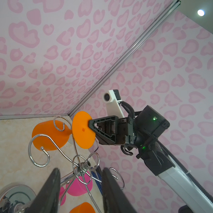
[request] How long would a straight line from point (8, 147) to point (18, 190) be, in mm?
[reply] 168
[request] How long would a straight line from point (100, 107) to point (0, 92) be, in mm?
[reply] 645
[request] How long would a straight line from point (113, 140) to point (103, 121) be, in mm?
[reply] 49
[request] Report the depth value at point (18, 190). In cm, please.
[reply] 35.6
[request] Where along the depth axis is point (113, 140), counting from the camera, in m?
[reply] 0.299
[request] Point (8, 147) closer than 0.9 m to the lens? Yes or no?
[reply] Yes
